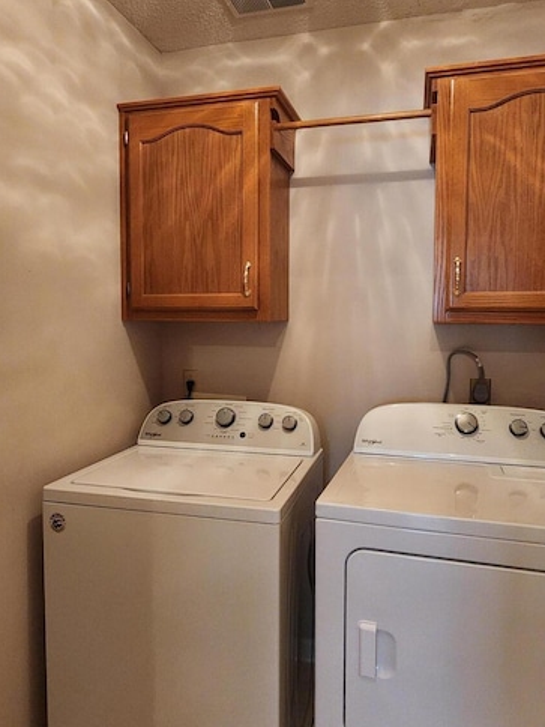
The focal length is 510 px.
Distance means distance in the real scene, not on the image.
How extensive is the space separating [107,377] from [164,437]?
12.4 inches

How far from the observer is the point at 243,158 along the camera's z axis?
174 centimetres

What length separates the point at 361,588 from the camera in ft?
4.04

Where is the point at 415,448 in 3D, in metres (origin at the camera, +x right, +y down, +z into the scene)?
(0.48, 0.28, 1.71)

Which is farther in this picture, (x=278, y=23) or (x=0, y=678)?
(x=278, y=23)

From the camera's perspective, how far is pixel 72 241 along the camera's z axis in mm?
1658

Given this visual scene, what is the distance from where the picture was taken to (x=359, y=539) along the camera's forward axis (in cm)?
123

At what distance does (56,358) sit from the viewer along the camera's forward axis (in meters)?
1.61

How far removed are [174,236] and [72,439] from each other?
791mm

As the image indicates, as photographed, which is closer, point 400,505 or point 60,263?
point 400,505

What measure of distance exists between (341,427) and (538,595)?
103 centimetres

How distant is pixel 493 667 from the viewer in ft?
3.76

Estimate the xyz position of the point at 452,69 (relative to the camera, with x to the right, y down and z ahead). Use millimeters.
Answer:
(568, -925, 1549)

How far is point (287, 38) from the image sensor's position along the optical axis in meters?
2.01

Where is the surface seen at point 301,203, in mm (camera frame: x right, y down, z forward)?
(119, -655, 2038)

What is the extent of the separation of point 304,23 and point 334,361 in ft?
4.35

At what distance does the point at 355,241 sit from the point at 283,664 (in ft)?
4.77

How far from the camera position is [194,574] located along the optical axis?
1347 mm

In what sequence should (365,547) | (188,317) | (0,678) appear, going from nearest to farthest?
(365,547)
(0,678)
(188,317)

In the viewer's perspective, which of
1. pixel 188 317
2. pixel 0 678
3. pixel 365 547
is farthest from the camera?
pixel 188 317

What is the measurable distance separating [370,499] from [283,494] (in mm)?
247

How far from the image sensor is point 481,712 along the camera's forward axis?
1.16m
